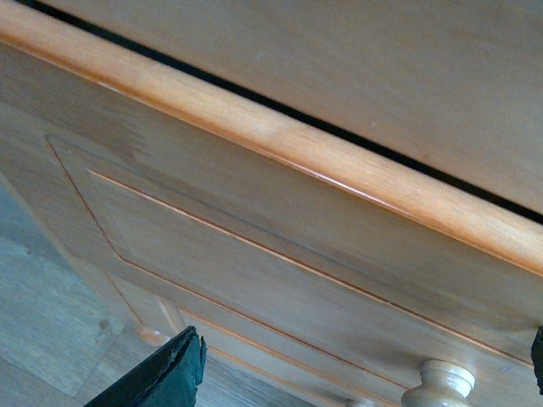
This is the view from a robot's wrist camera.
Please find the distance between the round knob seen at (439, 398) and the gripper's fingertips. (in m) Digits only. 0.041
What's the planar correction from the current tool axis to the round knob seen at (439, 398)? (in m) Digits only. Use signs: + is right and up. 0.026, -0.031
